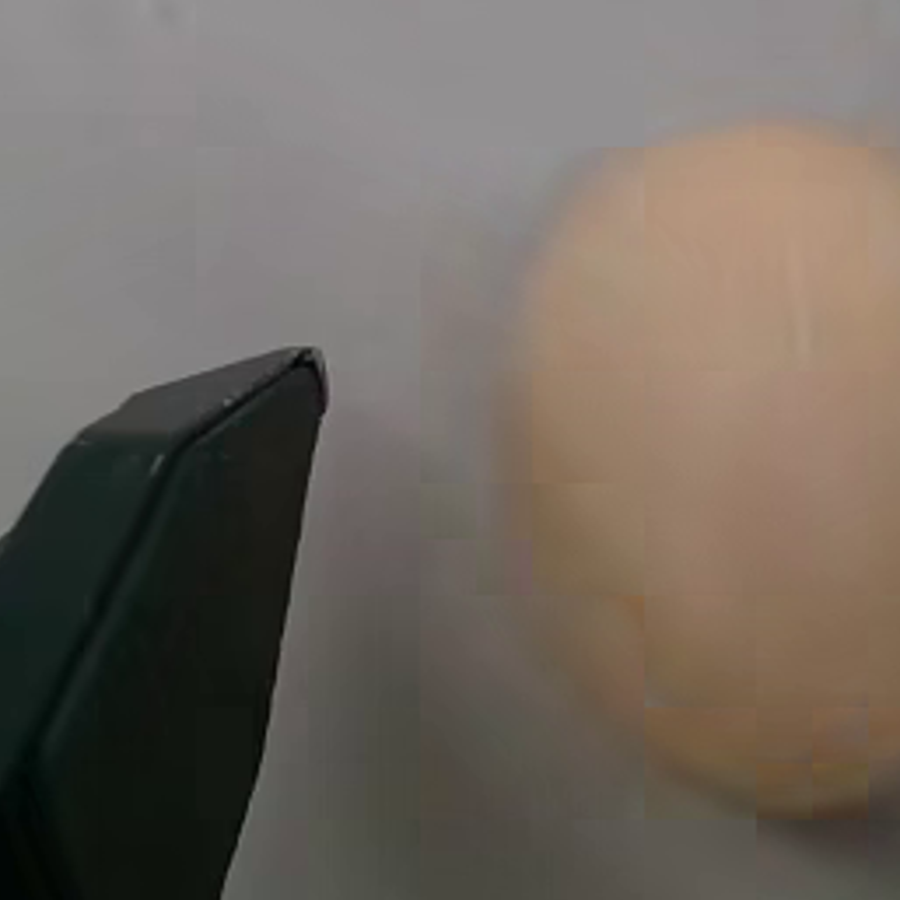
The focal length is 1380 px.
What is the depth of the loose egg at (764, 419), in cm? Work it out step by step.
Real span ≈ 4.9 cm
Edge pixels: (691, 133), (862, 802)
Apparent span = √((862 - 691)² + (802 - 133)²) = 691 px
Distance = focal length · real span / apparent span = 1380 · 4.9 / 691 = 9.8 cm
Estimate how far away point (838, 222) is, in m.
0.098
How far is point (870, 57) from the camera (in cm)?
13.6
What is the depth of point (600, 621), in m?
0.090
